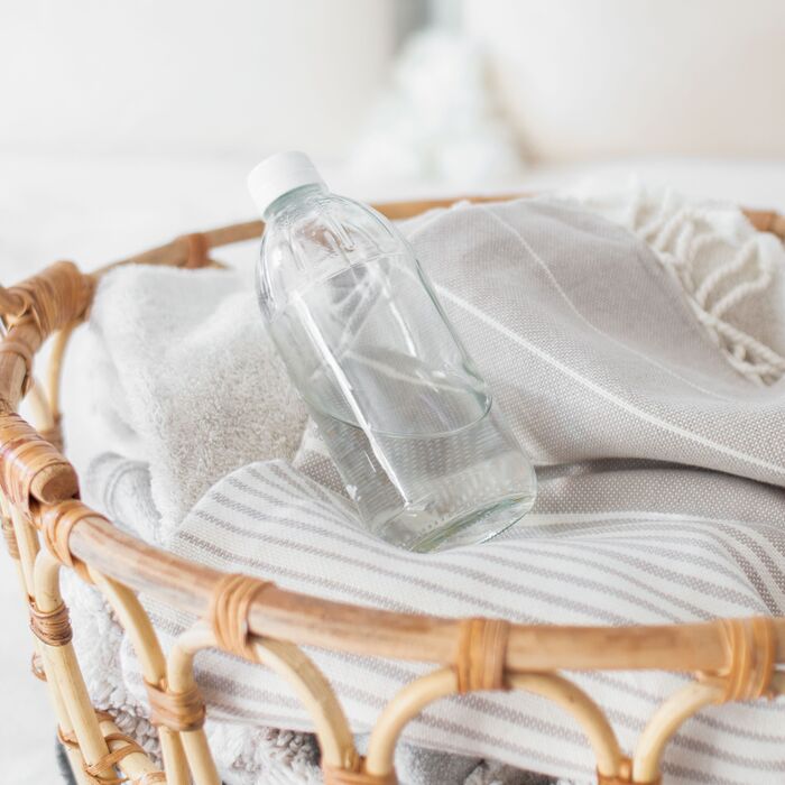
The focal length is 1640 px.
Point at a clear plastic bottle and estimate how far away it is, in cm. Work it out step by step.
Location: (384, 368)
Endpoints: (266, 159), (478, 539)
Size in the image = √((478 − 266)² + (539 − 159)²) = 435 px
Real size ≈ 18.8 cm
Depth = focal length × real size / size in the image = 1640 × 18.8 / 435 = 70.9 cm
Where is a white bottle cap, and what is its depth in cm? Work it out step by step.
Location: (280, 177)
Endpoints: (250, 192), (312, 162)
Size in the image = √((312 − 250)² + (192 − 162)²) = 69 px
Real size ≈ 2.8 cm
Depth = focal length × real size / size in the image = 1640 × 2.8 / 69 = 66.6 cm
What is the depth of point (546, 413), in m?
0.699
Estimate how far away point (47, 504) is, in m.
0.578
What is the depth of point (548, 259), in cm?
77.4
